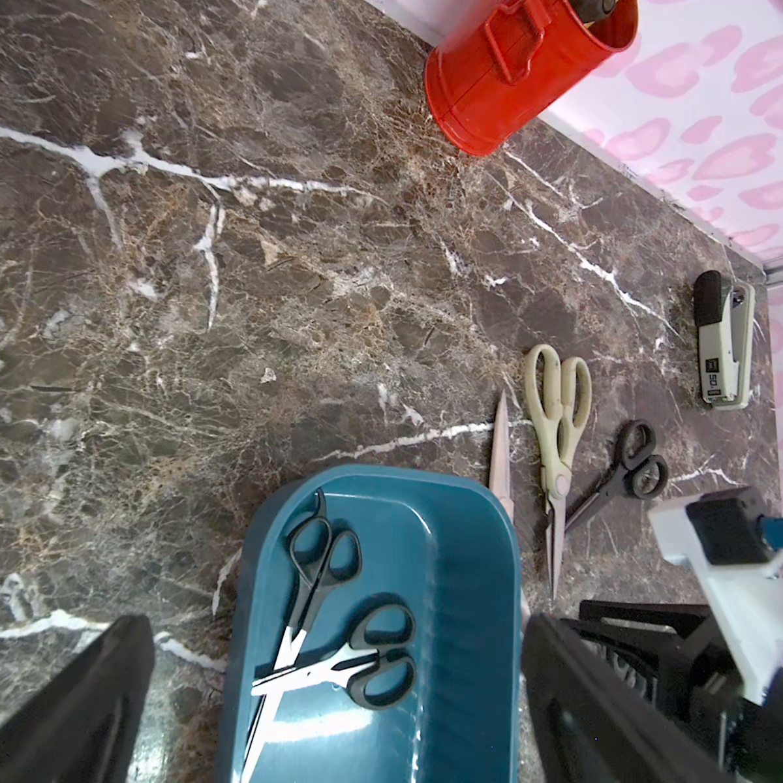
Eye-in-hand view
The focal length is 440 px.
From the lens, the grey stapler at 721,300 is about 508 millimeters away.
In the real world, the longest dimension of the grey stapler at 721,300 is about 144 millimeters.
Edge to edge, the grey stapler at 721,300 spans 60 millimeters.
